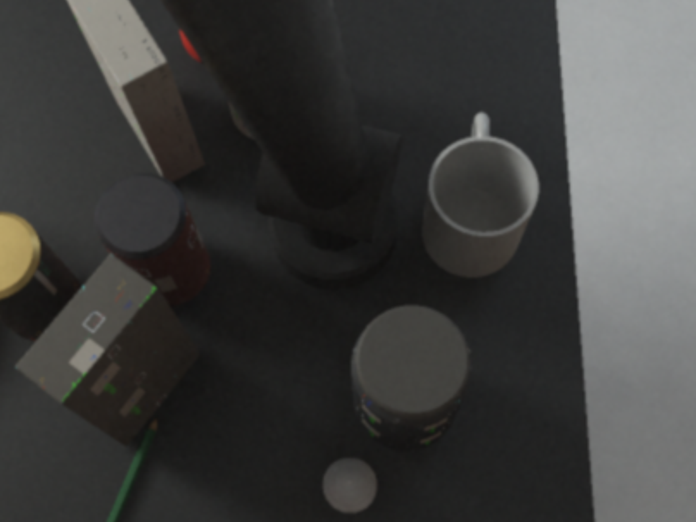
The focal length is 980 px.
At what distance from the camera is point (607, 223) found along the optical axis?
5.341ft

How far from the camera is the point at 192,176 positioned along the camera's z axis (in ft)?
2.714

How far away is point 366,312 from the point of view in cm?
78.5

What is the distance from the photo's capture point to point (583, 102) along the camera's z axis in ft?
5.585

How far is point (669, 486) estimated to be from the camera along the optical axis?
1485 mm

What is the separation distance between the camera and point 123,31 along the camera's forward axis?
2.239ft

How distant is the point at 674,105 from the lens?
1.697 metres

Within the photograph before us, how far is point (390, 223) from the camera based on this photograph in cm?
77.3

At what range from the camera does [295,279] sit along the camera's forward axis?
0.795m

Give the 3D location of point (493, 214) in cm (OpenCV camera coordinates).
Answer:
(11.9, -3.8, 80.7)

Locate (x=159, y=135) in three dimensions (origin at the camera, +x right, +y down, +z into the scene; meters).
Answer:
(-0.145, -0.097, 0.749)
